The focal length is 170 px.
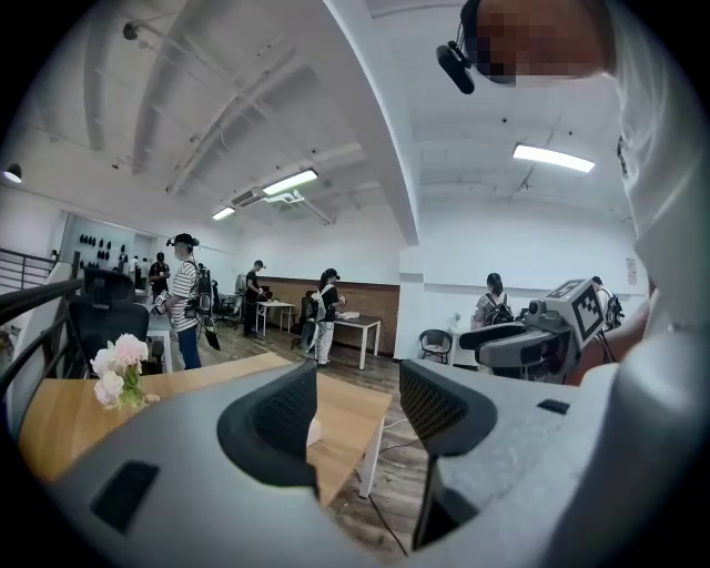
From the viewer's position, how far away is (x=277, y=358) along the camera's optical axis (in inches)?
36.04

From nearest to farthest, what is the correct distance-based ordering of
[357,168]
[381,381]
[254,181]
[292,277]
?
[381,381] < [357,168] < [254,181] < [292,277]

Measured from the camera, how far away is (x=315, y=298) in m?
2.442

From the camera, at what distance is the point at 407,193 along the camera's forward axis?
1433 millimetres

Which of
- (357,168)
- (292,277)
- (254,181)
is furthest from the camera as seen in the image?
(292,277)

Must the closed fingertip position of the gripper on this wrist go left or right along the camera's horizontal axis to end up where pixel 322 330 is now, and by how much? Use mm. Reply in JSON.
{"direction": "left", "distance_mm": 533}

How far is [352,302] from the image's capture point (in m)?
3.515

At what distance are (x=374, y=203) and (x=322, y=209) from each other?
4.274ft

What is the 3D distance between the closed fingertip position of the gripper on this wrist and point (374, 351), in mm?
3403

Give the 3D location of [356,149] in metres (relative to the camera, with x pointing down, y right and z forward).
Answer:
(-1.966, -0.004, 2.145)

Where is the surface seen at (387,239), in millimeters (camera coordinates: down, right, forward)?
(-830, 627, 3322)

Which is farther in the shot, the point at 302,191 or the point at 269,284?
the point at 269,284

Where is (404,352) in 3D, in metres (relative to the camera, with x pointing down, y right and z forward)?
(1.314, 0.858, 2.827)

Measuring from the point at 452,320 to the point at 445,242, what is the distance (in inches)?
54.08

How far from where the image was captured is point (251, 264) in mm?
4984

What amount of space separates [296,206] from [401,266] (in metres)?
2.434

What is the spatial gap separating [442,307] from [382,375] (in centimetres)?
152.5

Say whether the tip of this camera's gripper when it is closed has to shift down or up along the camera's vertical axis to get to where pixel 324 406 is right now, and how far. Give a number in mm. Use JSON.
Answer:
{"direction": "down", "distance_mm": 430}

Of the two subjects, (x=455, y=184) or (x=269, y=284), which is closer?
(x=455, y=184)

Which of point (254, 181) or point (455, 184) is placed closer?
point (455, 184)

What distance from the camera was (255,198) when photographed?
280.3cm

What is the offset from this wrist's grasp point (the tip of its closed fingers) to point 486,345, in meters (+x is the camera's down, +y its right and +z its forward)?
(0.020, 0.137, 0.043)

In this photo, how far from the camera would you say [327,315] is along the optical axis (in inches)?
96.60

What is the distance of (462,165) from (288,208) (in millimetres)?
3845

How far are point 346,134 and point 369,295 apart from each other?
9.319 ft

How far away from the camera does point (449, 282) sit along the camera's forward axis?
2678 millimetres

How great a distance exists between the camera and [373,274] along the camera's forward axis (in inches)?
132.96
